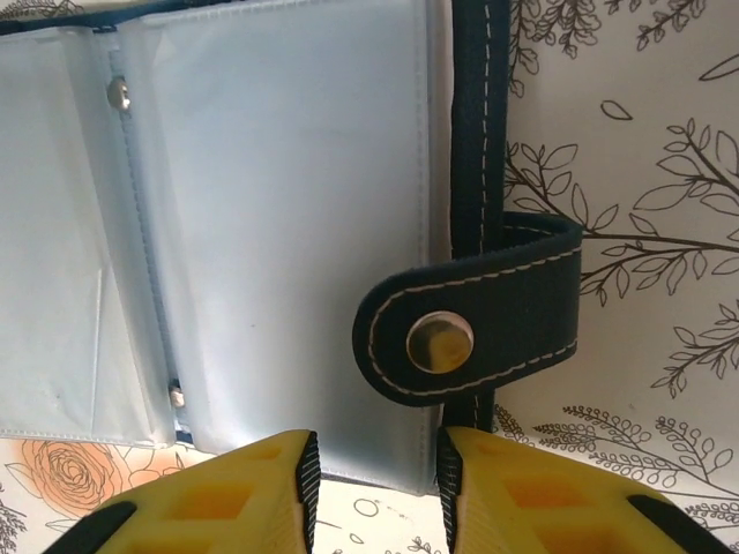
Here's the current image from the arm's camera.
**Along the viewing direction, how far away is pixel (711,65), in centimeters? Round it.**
Pixel (711,65) sits about 7 centimeters away.

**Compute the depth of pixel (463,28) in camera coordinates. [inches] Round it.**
Depth: 3 inches.

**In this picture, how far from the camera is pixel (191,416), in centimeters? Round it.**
Pixel (191,416) sits about 11 centimeters away.

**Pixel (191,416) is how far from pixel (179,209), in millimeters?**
Around 52 millimeters.

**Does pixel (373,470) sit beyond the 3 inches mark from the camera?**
yes

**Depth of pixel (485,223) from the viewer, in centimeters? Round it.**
Looks like 8 centimeters.

